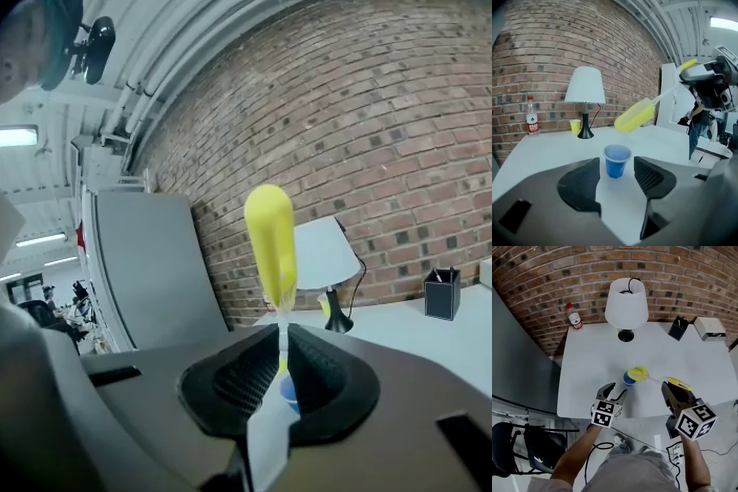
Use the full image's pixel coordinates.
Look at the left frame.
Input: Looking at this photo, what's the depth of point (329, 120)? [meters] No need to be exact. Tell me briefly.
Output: The range from the camera to point (329, 120) is 0.45 meters.
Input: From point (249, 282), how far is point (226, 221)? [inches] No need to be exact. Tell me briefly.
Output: From point (249, 282) to point (226, 221) it is 14 inches.
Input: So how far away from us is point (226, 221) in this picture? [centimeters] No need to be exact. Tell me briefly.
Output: Point (226, 221) is at a depth of 87 centimeters.
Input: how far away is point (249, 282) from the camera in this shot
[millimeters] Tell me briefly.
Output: Relative to the camera, point (249, 282) sits at a depth of 834 millimeters.
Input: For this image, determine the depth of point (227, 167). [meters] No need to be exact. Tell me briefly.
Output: Point (227, 167) appears at a camera distance of 0.81 meters.
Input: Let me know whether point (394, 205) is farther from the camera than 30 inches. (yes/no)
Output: no
